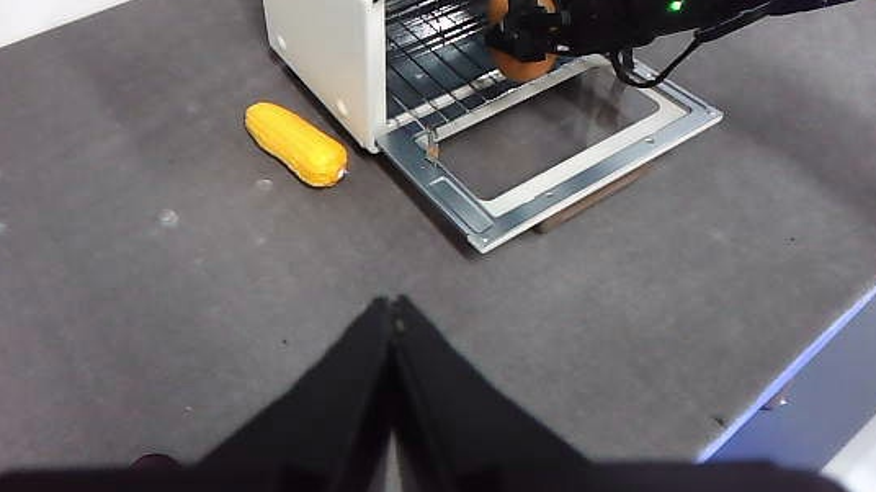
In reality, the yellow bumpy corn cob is 4 centimeters wide.
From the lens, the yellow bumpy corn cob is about 67 centimeters away.
